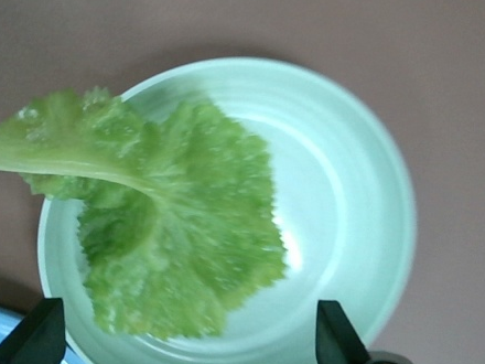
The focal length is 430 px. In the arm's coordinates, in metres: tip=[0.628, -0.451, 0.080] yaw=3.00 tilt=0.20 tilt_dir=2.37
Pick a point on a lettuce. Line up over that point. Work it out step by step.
Lettuce: pixel (181, 241)
Spot straight below the gripper: (178, 258)
Gap right in the image ~ 0.002 m
Gap up in the image ~ 0.009 m
Image right, in the arm's axes = (cos(yaw), sin(yaw)) = (cos(3.00), sin(3.00)) = (-0.990, 0.141)
Image up, in the arm's axes = (-sin(yaw), cos(yaw)) = (-0.141, -0.990)
Move = gap right * image right + gap up * image up = 0.002 * (-0.990, 0.141) + 0.009 * (-0.141, -0.990) = (-0.003, -0.009) m
New position = tip + move = (0.628, -0.451) + (-0.003, -0.009) = (0.625, -0.460) m
Length of the move = sqrt((-0.003)**2 + (-0.009)**2) = 0.009 m
Lined up before moving (within 0.02 m)? 0.009 < 0.02, so yes
